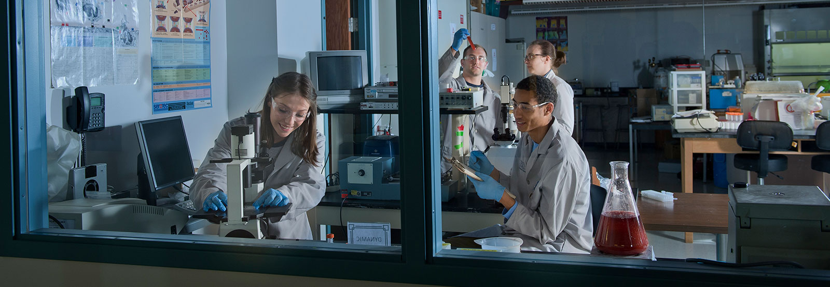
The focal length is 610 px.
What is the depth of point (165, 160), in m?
2.348
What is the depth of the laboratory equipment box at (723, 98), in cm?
421.1
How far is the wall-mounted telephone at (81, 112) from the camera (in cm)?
215.6
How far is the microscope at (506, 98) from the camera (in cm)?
242.0
